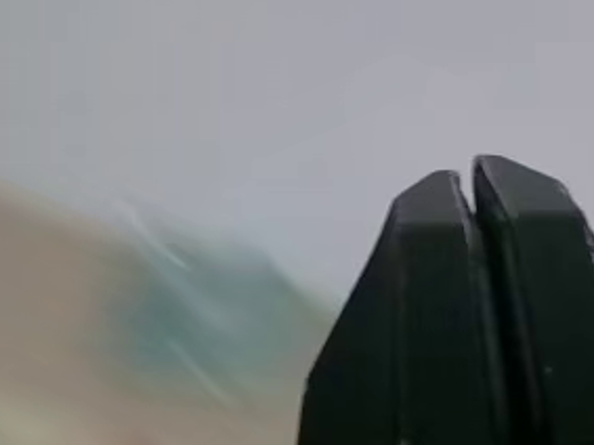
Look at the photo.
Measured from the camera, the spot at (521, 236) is 7.1 centimeters away.
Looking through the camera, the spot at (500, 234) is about 7.3 centimeters away.
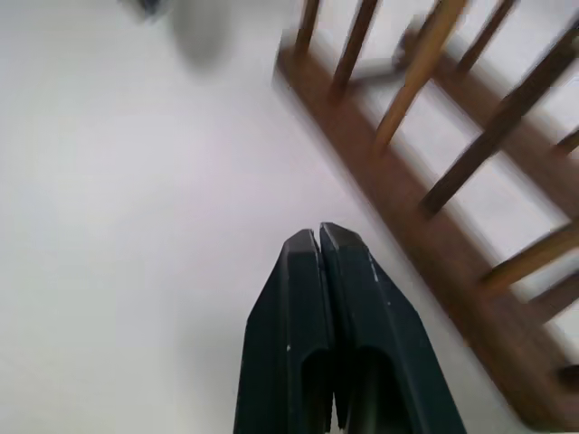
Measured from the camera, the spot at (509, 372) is 11.8 centimeters away.
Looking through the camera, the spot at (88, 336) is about 11.6 centimeters away.
